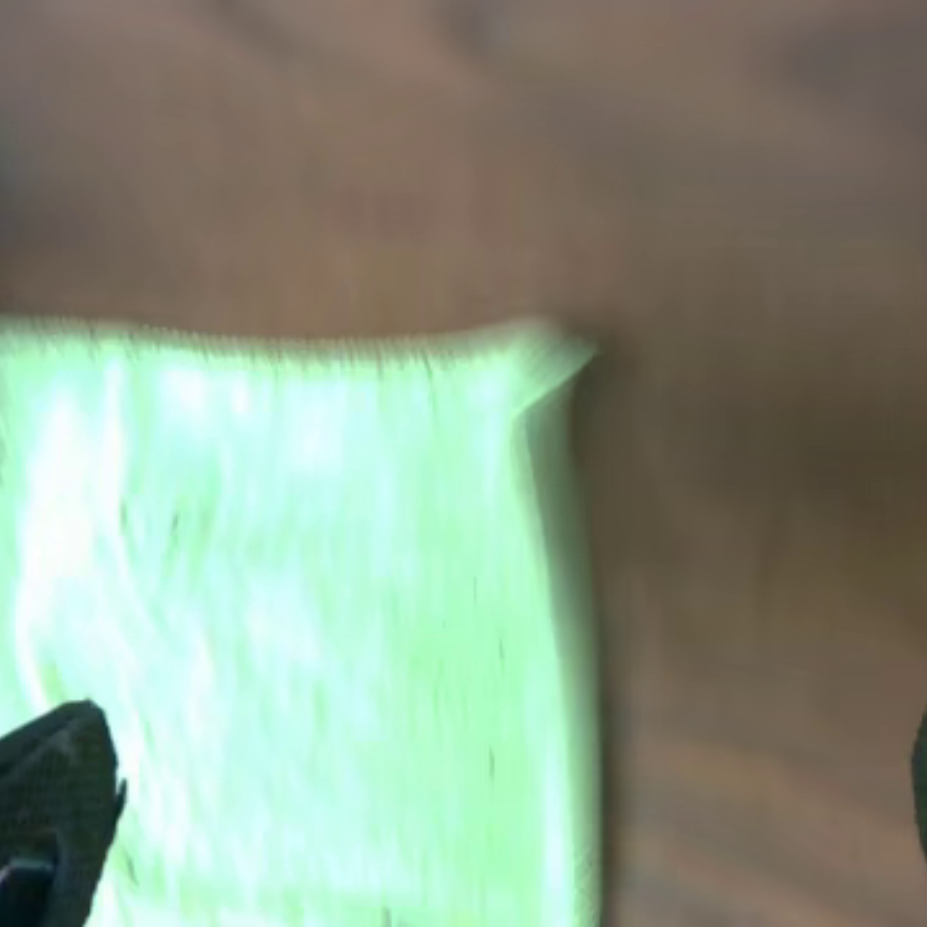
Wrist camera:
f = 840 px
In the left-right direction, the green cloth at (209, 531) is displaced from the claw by 8 cm to the left.
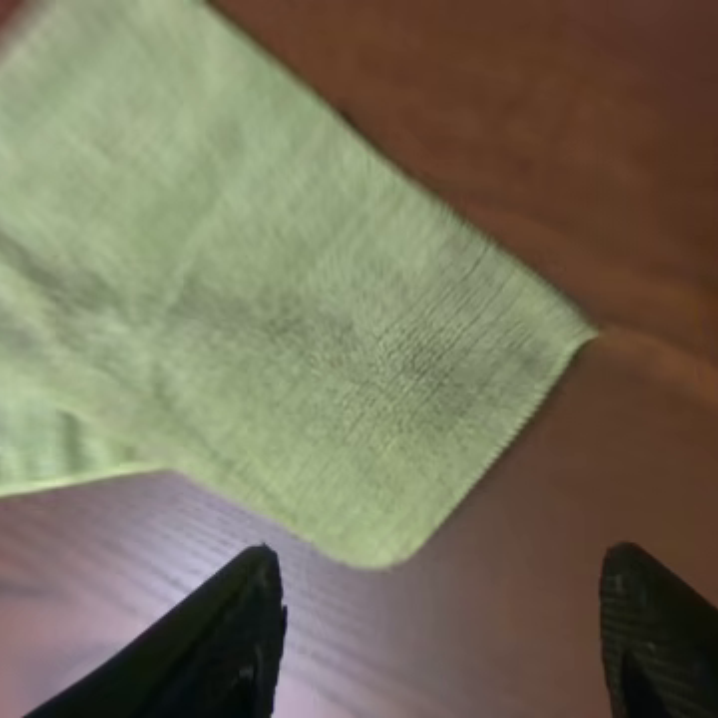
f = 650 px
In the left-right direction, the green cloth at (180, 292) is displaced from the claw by 11 cm to the left.
